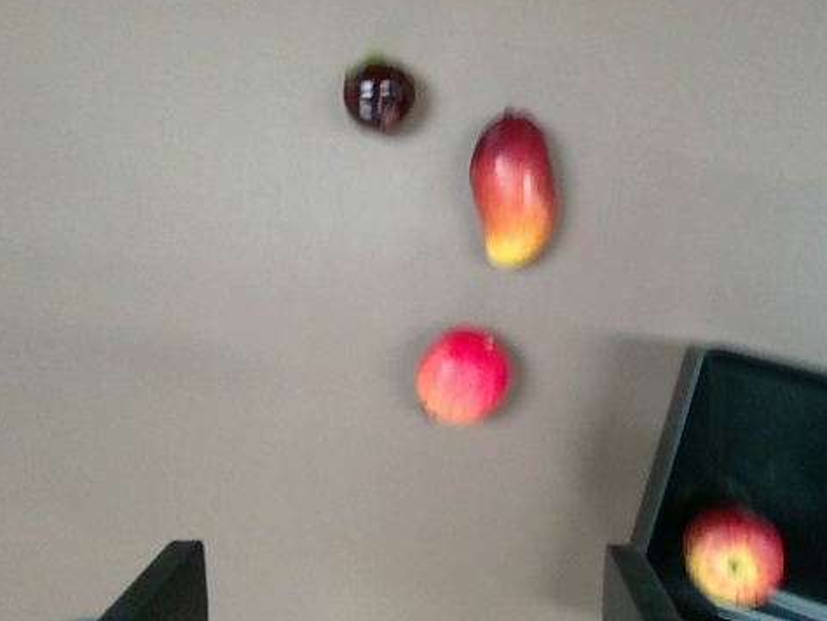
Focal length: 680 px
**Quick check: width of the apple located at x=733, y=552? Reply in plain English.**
Width-wise, the apple located at x=733, y=552 comes in at 7.7 cm.

